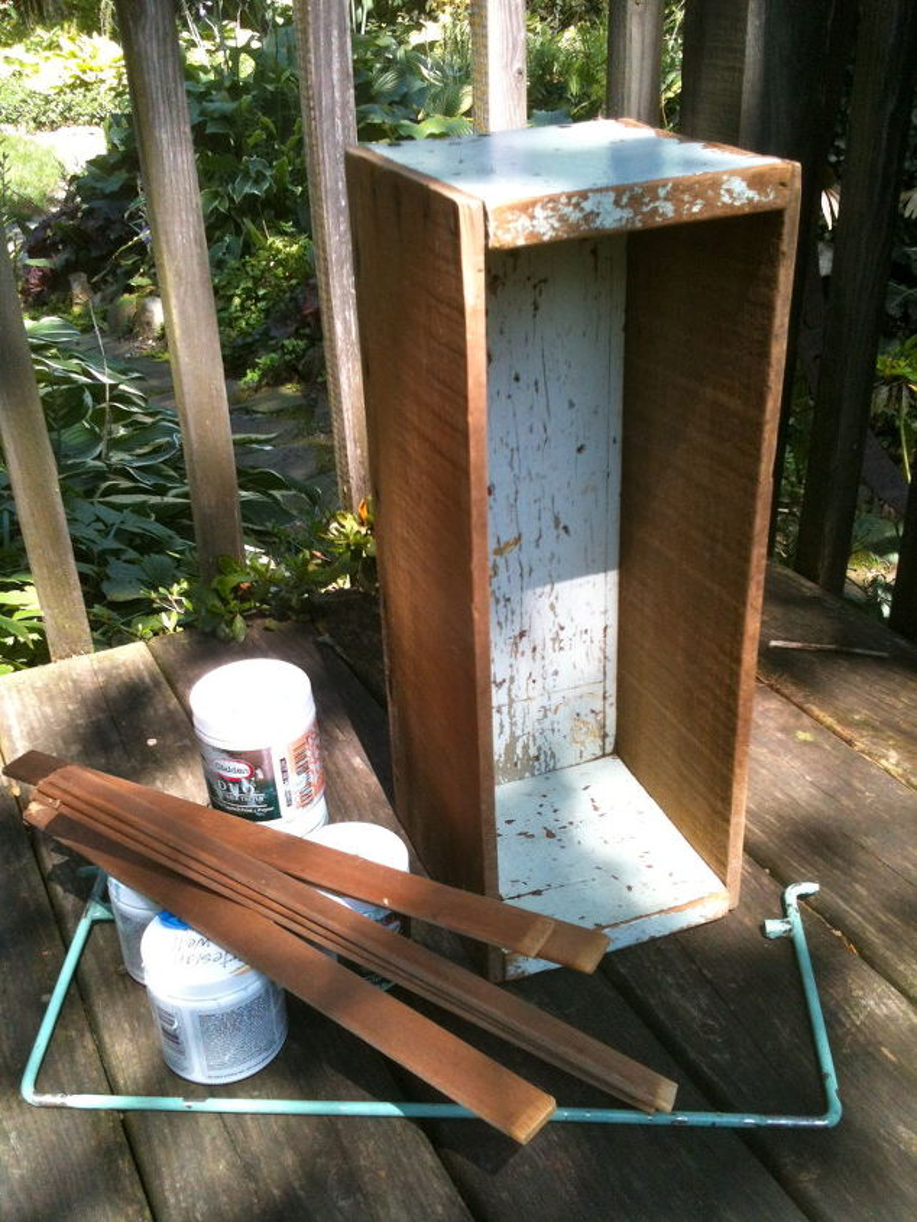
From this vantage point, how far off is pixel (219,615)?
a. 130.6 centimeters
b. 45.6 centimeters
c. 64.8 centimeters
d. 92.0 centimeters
a
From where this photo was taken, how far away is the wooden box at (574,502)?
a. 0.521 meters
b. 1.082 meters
b
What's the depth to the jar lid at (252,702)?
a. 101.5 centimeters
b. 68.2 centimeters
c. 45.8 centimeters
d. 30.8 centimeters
a
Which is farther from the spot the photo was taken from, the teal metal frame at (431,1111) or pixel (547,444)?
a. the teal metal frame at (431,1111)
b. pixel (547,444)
b
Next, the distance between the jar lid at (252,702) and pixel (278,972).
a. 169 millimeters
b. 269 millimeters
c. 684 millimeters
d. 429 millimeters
a
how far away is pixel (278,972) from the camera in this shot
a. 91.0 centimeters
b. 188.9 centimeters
a
